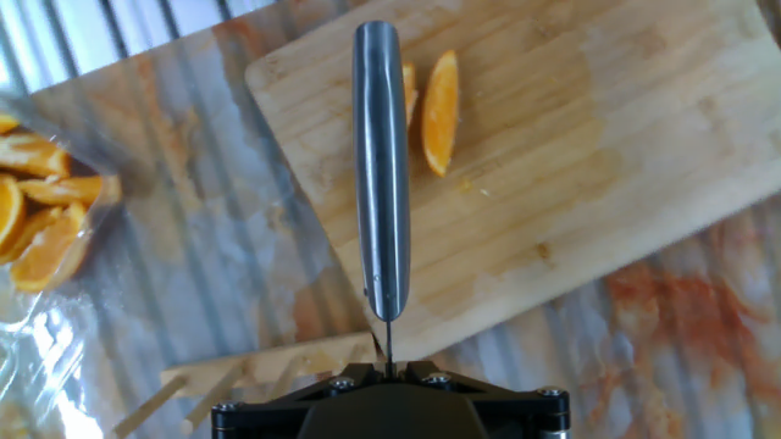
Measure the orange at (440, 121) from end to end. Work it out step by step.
Actual size ≈ 7.8 cm
Opposite edges: (440, 57), (440, 176)
Size in pixels = 176 - 57 = 119 px
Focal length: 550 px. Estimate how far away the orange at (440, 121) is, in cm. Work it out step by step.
Distance = focal length * actual size / size in pixels = 550 * 7.8 / 119 = 36.1 cm
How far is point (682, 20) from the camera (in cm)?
37.1
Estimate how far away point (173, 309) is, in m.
0.412
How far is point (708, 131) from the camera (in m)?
0.375
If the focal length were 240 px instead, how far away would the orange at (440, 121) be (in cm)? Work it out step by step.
Distance = focal length * actual size / size in pixels = 240 * 7.8 / 119 = 15.7 cm
